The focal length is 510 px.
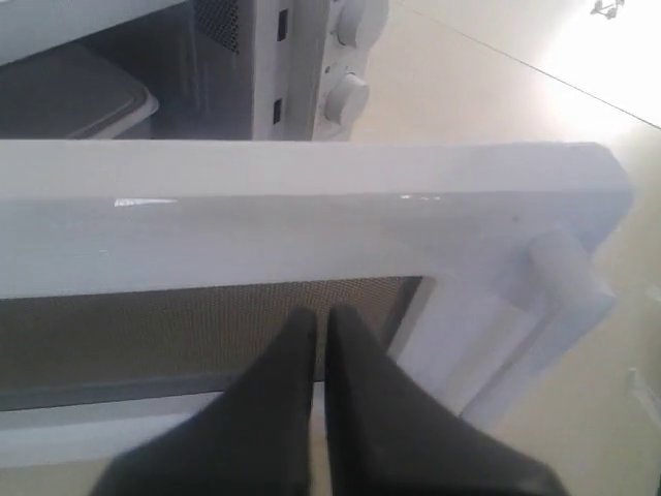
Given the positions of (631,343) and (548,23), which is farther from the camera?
(548,23)

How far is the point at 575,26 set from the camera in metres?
0.86

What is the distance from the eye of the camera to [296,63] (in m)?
0.41

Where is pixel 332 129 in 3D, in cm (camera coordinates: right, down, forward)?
(0.3, -8.7, 46.4)

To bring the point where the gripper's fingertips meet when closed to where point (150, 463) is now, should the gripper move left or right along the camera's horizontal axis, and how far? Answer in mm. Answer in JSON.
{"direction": "left", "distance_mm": 21}

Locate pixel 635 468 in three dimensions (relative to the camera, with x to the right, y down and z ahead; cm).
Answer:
(23.2, 18.4, 38.6)

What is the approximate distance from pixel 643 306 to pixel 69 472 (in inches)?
19.70

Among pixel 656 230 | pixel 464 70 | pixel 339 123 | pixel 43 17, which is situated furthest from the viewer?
pixel 464 70

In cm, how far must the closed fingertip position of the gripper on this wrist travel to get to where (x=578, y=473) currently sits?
35.2

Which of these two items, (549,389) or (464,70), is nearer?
(549,389)

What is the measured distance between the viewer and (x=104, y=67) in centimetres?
39.5

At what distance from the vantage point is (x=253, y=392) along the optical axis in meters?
0.08

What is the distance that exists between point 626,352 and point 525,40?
0.54 meters

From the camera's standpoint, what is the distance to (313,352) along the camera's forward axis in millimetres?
91

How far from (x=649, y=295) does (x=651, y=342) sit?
2.21 inches

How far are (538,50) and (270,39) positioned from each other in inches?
22.37

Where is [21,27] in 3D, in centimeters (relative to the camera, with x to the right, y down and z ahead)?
(-14.2, -9.1, 23.7)

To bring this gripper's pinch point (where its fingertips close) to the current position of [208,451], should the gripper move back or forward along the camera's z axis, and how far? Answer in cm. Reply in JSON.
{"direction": "back", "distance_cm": 6.1}

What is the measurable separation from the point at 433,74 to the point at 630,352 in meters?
0.43

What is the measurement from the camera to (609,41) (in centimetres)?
83.9

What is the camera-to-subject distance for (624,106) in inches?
28.07

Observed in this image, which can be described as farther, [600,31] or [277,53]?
[600,31]

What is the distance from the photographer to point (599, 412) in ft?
1.35

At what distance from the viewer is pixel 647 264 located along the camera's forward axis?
0.53 metres

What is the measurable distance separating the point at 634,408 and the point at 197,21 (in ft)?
1.51

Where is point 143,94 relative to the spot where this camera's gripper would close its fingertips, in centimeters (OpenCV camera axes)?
(-14.3, -13.1, 27.1)

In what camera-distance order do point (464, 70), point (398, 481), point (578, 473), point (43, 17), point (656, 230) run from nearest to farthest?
1. point (398, 481)
2. point (43, 17)
3. point (578, 473)
4. point (656, 230)
5. point (464, 70)
